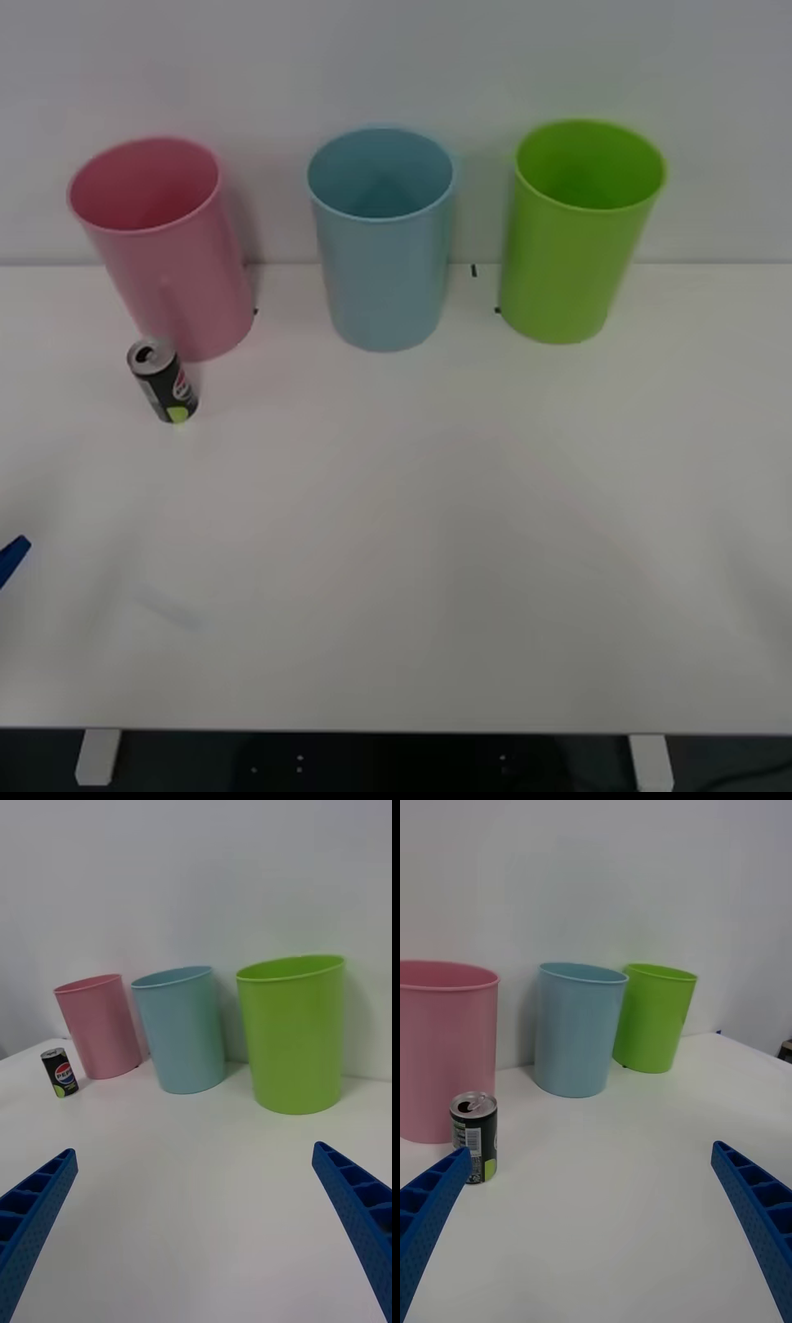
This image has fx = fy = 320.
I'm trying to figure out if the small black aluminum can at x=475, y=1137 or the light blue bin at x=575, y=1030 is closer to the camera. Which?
small black aluminum can
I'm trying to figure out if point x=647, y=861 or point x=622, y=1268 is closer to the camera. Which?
point x=622, y=1268
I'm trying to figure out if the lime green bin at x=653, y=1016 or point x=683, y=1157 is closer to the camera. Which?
point x=683, y=1157
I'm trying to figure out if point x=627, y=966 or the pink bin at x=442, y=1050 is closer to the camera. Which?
pink bin at x=442, y=1050
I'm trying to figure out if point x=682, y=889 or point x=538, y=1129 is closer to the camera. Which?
point x=538, y=1129
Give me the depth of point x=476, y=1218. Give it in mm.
349
